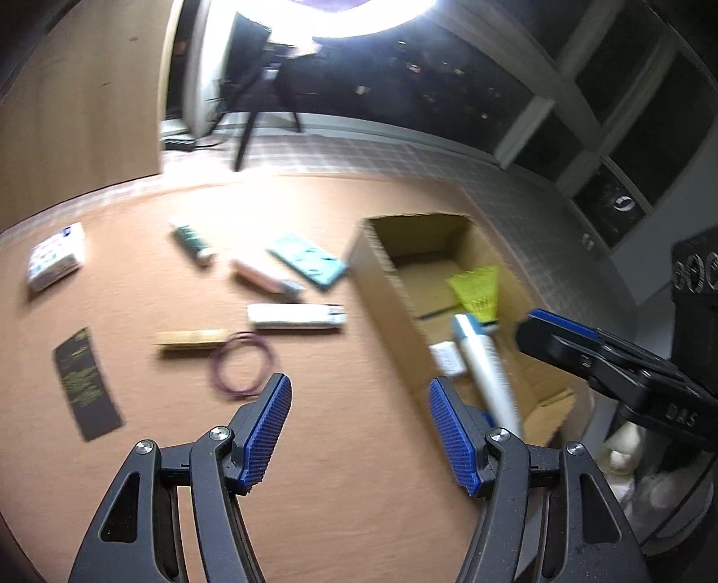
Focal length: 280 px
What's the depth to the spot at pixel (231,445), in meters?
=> The camera is 0.071 metres from the spot at pixel (231,445).
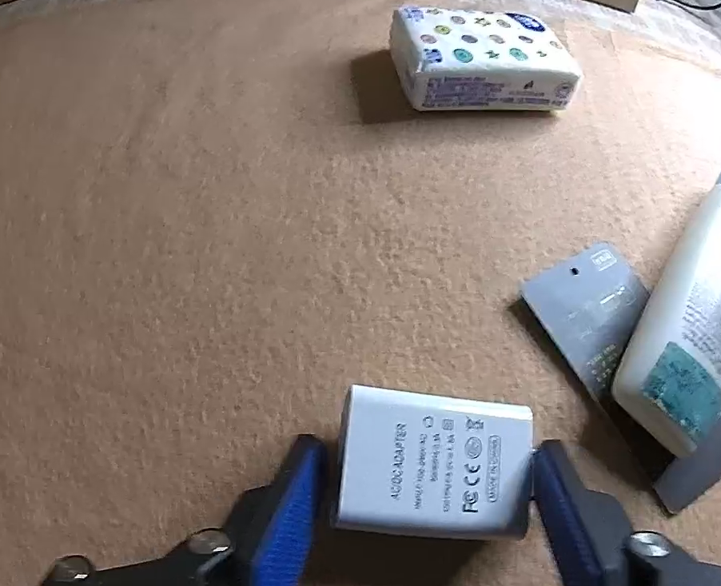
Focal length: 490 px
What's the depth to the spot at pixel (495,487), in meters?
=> The camera is 0.104 metres from the spot at pixel (495,487).
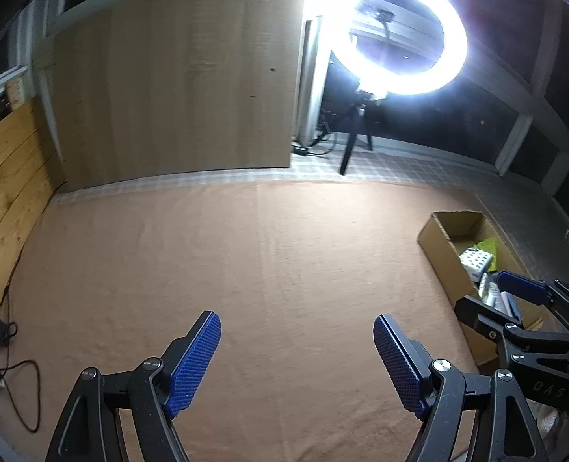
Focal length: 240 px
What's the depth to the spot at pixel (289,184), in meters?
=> The camera is 0.457 metres from the spot at pixel (289,184).
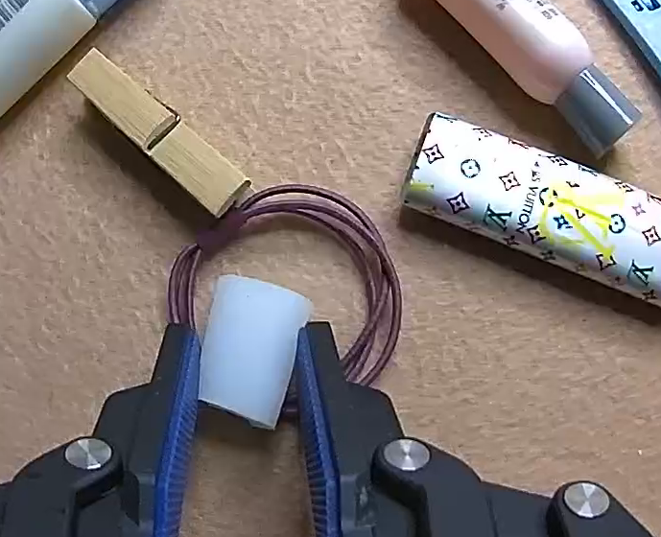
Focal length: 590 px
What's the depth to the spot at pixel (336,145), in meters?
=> The camera is 0.138 metres from the spot at pixel (336,145).
